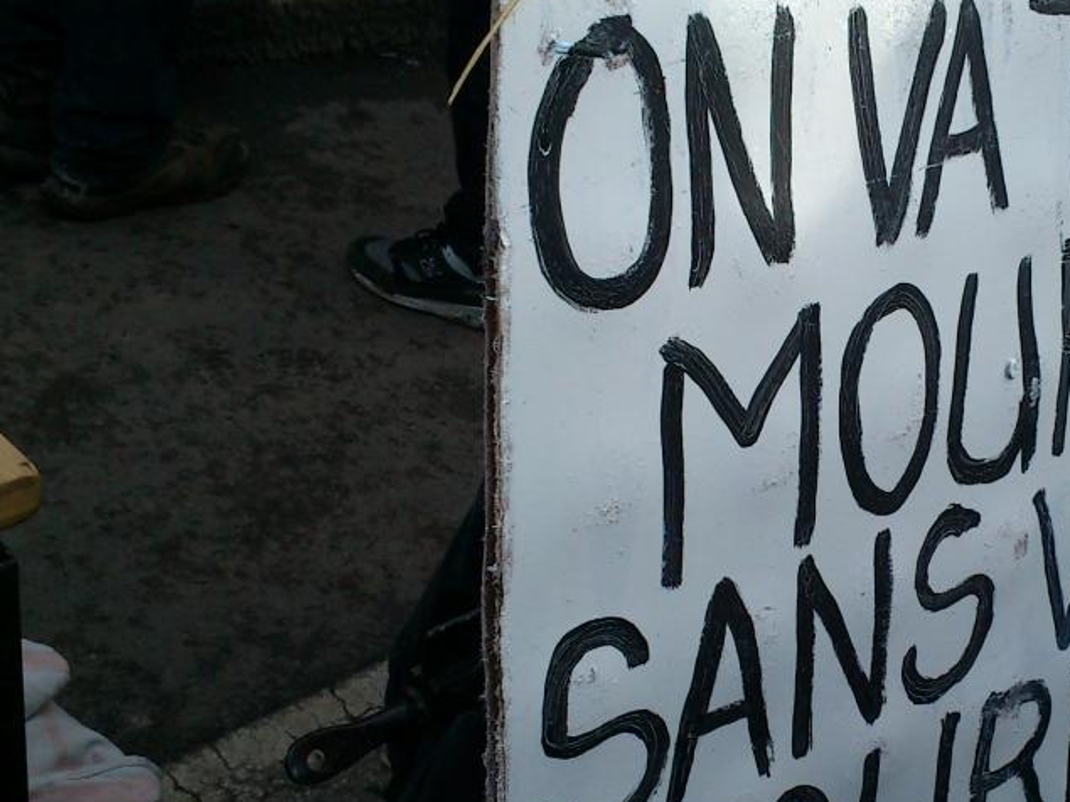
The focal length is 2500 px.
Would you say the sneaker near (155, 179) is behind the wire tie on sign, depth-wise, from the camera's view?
Yes

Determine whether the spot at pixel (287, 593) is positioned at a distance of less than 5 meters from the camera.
Yes

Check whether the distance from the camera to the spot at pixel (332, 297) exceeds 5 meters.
No

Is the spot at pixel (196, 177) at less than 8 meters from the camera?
Yes

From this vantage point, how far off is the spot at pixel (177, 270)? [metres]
3.30 meters

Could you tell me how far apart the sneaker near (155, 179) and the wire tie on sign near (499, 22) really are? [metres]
2.16 meters

